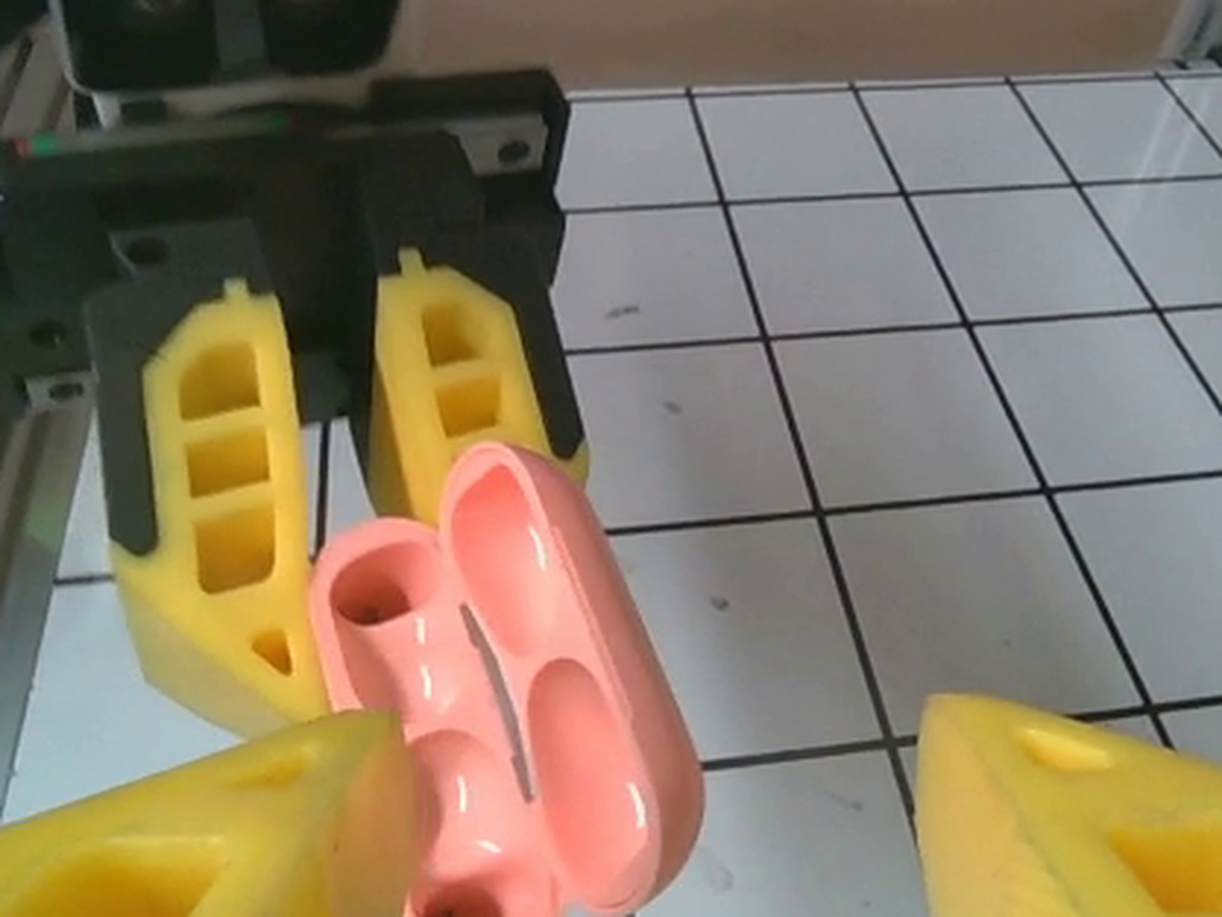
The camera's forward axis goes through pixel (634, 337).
Estimate where the tile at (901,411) is relative to the camera in 3D, returning x, y, z in m with axes x forward, y left, z up. -> (0.518, -0.119, -0.033)
